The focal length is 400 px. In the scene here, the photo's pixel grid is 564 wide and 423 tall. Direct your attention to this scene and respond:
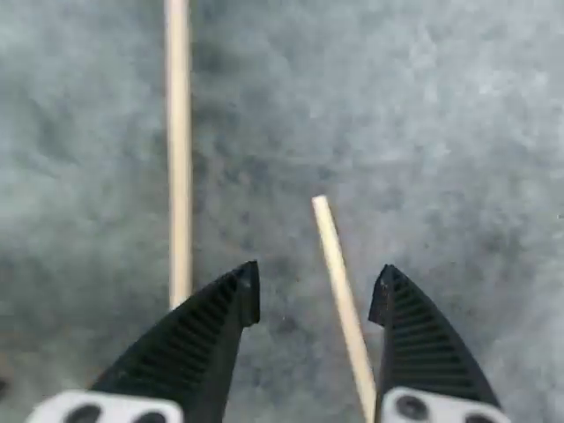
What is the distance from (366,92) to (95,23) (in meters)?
0.09

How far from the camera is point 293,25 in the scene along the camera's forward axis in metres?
0.14

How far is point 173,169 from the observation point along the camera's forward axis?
0.430 feet

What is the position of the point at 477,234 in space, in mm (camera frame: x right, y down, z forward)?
(67, 8, 143)

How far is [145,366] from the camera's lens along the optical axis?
8.4cm

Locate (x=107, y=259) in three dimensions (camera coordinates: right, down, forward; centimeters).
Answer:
(-6.2, 1.6, 13.4)

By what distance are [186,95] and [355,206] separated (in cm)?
6.8

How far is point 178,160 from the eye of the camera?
13.1 cm

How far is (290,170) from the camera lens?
0.448 ft

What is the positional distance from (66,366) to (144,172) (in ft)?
0.23

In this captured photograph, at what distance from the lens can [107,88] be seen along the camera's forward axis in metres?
0.13

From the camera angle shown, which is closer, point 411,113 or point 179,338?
point 179,338

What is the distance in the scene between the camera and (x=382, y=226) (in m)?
0.14

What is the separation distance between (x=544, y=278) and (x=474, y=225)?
0.03 meters

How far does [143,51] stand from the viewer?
13.2 cm

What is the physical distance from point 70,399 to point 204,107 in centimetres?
9.3

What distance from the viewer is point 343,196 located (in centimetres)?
13.8

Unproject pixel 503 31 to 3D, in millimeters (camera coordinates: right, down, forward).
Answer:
(76, -64, 142)

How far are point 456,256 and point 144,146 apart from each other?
0.376 feet

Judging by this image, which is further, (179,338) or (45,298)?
(45,298)

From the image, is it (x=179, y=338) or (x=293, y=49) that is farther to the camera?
(x=293, y=49)
